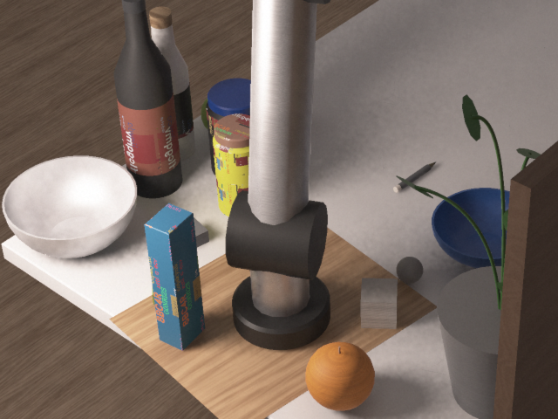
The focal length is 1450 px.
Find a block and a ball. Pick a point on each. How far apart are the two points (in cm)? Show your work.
Block: pixel (378, 303), depth ~ 176.6 cm
Ball: pixel (409, 270), depth ~ 183.1 cm
Offset in the image plane ~ 5.7 cm
Depth offset = 183.1 - 176.6 = 6.5 cm
Distance = sqrt(offset in the image plane**2 + depth offset**2) = sqrt(5.7**2 + 6.5**2) = 8.6 cm
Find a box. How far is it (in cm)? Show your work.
Position in the image: (175, 276)
Opposite edges: (152, 279), (198, 274)
Size in the image = sqrt((198 - 152)**2 + (279 - 274)**2) = 46 px
Real size ~ 5.8 cm
Distance from the camera = focal length * real size / size in the image = 1450 * 5.8 / 46 = 182.8 cm
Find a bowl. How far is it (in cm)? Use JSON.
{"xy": [71, 205], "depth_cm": 199.1}
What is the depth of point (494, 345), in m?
1.578
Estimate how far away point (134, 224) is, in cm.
197.0
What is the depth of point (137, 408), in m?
2.989
